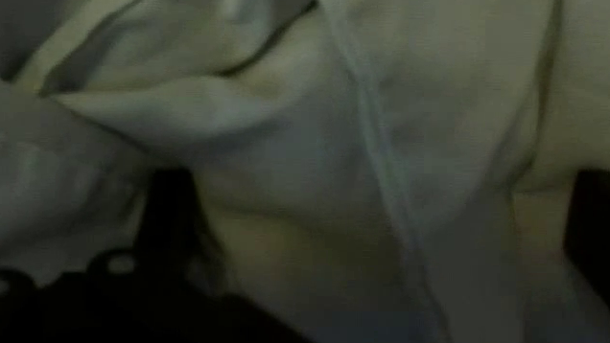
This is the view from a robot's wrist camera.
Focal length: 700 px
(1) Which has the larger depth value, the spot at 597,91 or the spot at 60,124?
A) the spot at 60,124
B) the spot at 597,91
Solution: B
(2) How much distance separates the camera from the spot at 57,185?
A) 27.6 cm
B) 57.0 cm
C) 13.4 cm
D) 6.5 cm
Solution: C
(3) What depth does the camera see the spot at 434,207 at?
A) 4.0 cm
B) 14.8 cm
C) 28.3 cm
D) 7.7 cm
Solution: B
